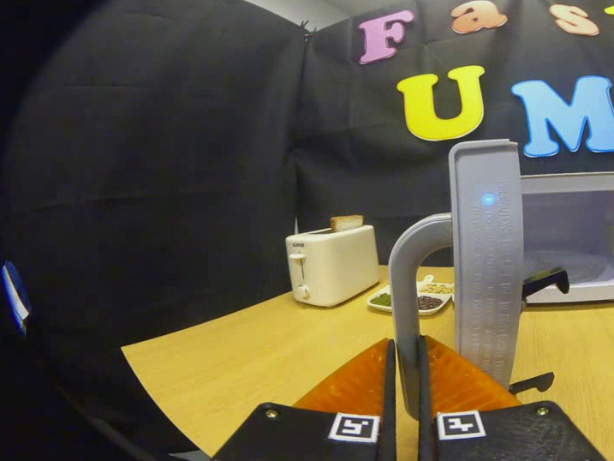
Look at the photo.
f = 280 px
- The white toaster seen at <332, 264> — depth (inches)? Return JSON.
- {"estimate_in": 19.6}
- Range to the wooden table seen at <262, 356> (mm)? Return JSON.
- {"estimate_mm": 355}
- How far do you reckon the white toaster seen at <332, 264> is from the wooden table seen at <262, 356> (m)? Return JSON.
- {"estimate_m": 0.225}
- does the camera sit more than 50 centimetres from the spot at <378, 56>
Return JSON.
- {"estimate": true}
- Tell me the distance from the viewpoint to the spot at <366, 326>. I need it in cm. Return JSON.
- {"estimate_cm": 39.7}
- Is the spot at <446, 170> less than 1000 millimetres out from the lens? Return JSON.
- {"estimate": true}
